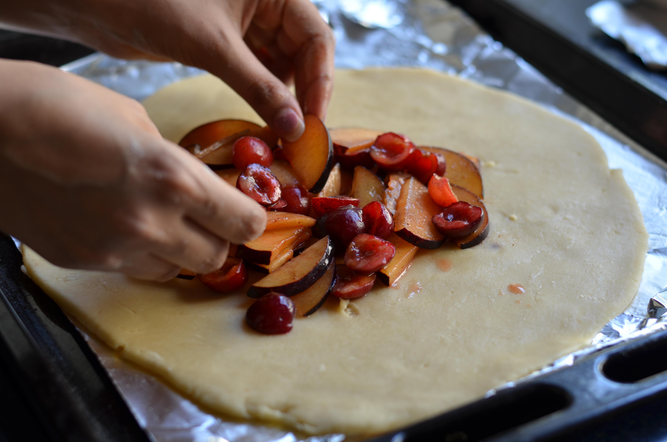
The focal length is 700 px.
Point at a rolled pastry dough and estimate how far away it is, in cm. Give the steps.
Pixel: (425, 307)
Opposite edges: (103, 340), (635, 209)
Span in the image = √((635 - 103)² + (340 - 209)²) = 548 px
Physical span ≈ 23.6 cm
Depth = focal length × physical span / span in the image = 700 × 23.6 / 548 = 30.1 cm
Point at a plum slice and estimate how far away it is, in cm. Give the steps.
Pixel: (223, 141)
Opposite edges: (181, 145), (272, 131)
Span in the image = √((272 - 181)² + (145 - 131)²) = 92 px
Physical span ≈ 4.8 cm
Depth = focal length × physical span / span in the image = 700 × 4.8 / 92 = 36.5 cm
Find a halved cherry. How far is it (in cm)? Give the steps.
Pixel: (458, 219)
Opposite edges: (433, 224), (483, 214)
Span in the image = √((483 - 433)² + (224 - 214)²) = 51 px
Physical span ≈ 2.4 cm
Depth = focal length × physical span / span in the image = 700 × 2.4 / 51 = 32.9 cm
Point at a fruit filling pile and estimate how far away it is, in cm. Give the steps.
Pixel: (336, 211)
Opposite edges: (179, 275), (483, 195)
Span in the image = √((483 - 179)² + (275 - 195)²) = 314 px
Physical span ≈ 14.6 cm
Depth = focal length × physical span / span in the image = 700 × 14.6 / 314 = 32.5 cm
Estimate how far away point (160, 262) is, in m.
0.263
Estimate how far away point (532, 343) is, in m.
0.284
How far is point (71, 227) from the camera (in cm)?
24.2
